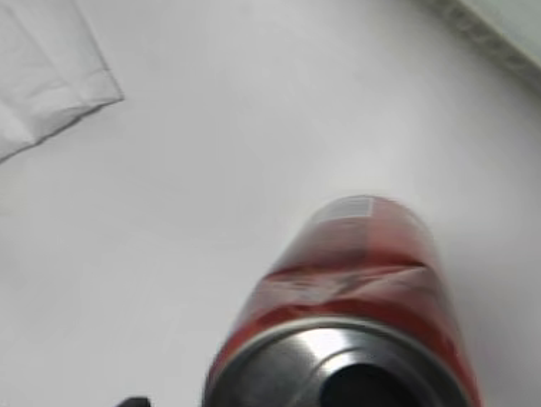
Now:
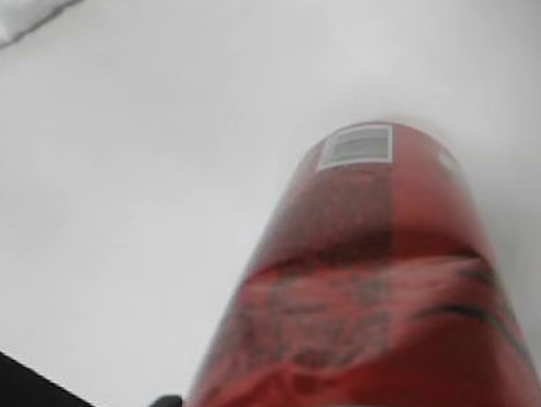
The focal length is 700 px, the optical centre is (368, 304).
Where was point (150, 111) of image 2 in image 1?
[150, 201]
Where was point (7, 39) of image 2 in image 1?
[33, 142]
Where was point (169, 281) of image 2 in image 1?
[159, 347]
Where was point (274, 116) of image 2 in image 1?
[254, 205]
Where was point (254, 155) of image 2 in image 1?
[236, 237]
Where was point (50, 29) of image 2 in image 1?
[69, 135]
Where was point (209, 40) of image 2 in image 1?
[202, 145]
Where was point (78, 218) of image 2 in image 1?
[81, 292]
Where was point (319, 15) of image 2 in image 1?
[293, 125]
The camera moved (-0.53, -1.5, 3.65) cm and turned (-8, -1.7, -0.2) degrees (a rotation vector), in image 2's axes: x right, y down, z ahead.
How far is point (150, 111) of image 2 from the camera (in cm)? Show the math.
Match in image 1: (150, 201)
Lens distortion: small
Without the rotation = (150, 201) rotated by (8, 1.7, 0.2) degrees = (167, 99)
Parallax in x = 167 − 150 = 17 px
Pixels from centre = 167 − 368 = -201 px
Depth = (focal length × move right − pixels from centre × move ahead) ÷ parallax = (700 × (-0.53) − (-201) × 3.65) ÷ 17 = (-371 − (-733.65)) ÷ 17 = 362.65 ÷ 17 = 21.3 cm
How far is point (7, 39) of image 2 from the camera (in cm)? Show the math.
Match in image 1: (33, 142)
Lens distortion: small
Without the rotation = (33, 142) rotated by (8, 1.7, 0.2) degrees = (45, 37)
Parallax in x = 45 − 7 = 38 px
Pixels from centre = 45 − 368 = -323 px
Depth = (focal length × move right − pixels from centre × move ahead) ÷ parallax = (700 × (-0.53) − (-323) × 3.65) ÷ 38 = (-371 − (-1178.95)) ÷ 38 = 807.95 ÷ 38 = 21.3 cm
